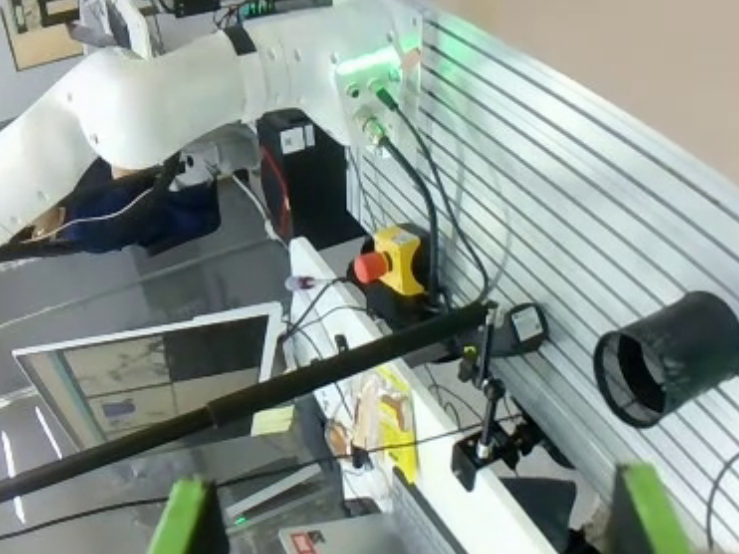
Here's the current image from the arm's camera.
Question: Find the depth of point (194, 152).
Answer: Roughly 259.0 cm.

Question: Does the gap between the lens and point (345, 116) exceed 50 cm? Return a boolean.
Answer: true

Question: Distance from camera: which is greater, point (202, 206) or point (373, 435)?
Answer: Farther: point (202, 206)

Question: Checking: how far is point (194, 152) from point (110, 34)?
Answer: Straight line: 71.5 cm.

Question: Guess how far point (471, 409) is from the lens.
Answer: Approximately 88.9 cm.

